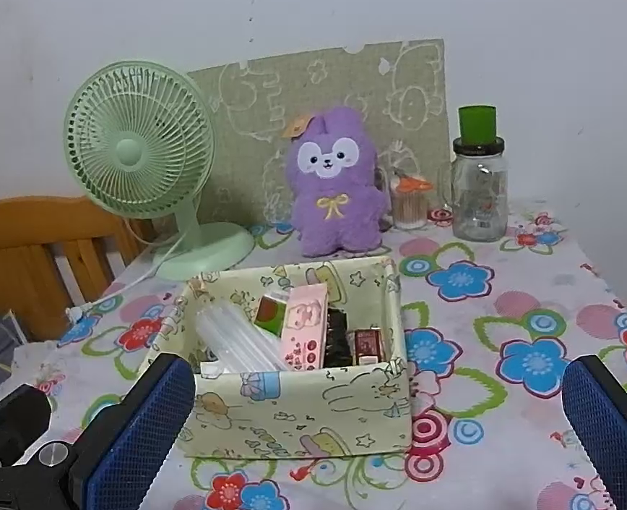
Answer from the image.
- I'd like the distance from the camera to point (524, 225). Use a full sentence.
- The depth of point (524, 225) is 62.0 cm.
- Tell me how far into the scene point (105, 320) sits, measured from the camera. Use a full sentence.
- From where the picture was taken, point (105, 320) is about 58.0 cm away.
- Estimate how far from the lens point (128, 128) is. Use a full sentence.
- The camera depth at point (128, 128) is 51.2 cm.
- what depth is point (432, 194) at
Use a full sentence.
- The camera depth at point (432, 194) is 69.2 cm.
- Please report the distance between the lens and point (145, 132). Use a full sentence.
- Point (145, 132) has a depth from the camera of 51.4 cm.
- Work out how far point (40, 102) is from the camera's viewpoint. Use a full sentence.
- By my estimate, point (40, 102) is 75.0 cm from the camera.
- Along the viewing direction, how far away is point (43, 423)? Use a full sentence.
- Point (43, 423) has a depth from the camera of 13.2 cm.
